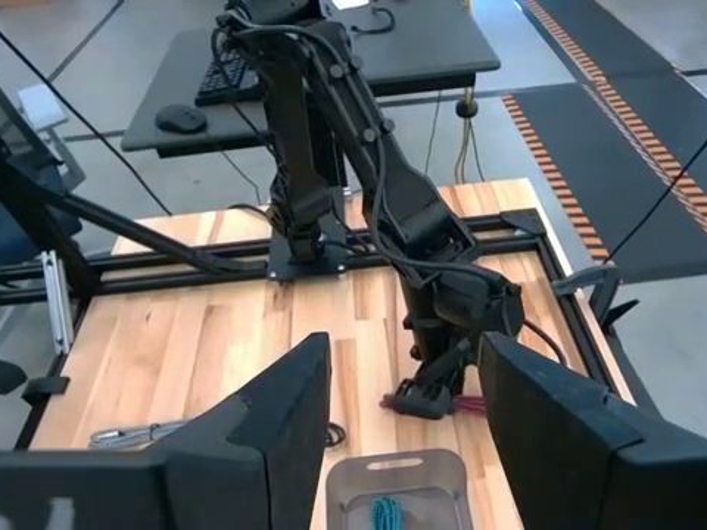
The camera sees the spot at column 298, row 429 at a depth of 7.4 cm.
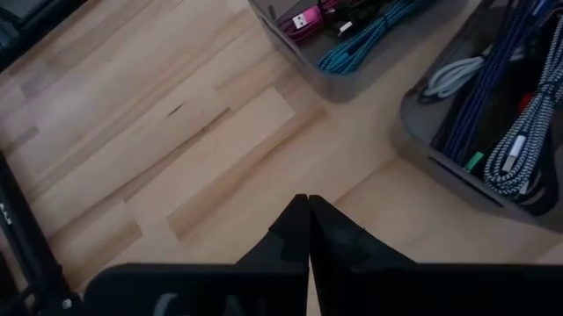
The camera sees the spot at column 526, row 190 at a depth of 20.5 cm.
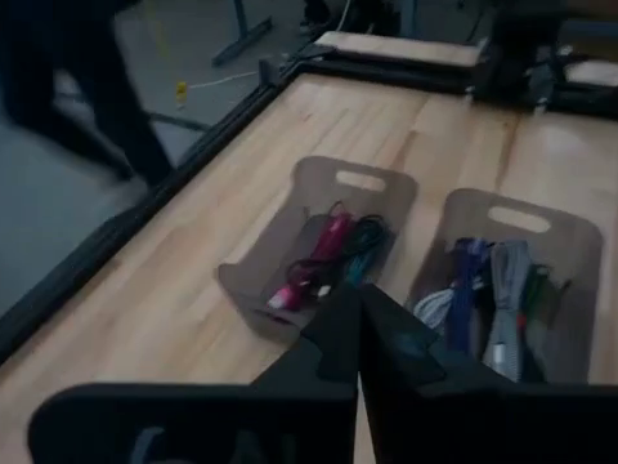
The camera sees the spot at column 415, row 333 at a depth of 7.7 cm.
